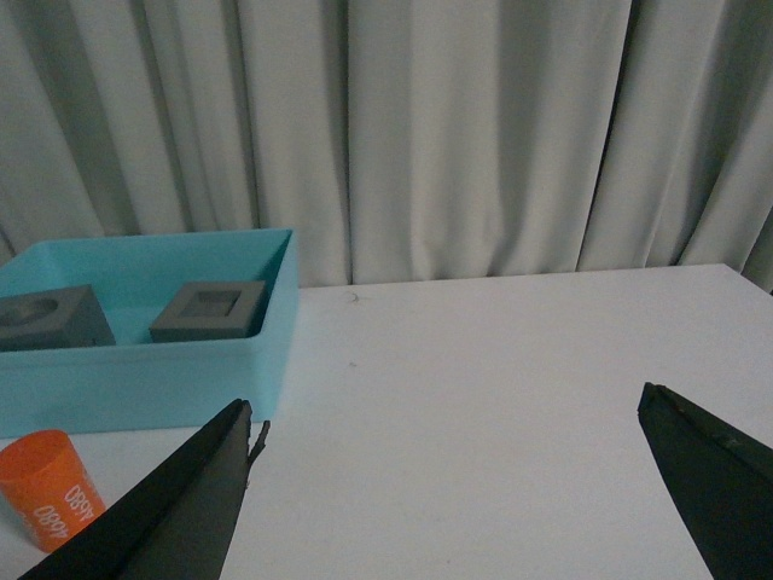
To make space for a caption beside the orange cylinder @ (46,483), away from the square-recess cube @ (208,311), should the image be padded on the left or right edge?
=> left
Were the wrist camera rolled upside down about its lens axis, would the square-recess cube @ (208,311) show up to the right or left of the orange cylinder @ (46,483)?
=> left
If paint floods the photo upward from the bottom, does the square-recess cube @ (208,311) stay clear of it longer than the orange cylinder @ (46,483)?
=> yes
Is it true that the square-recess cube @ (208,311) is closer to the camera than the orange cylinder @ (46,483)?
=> no
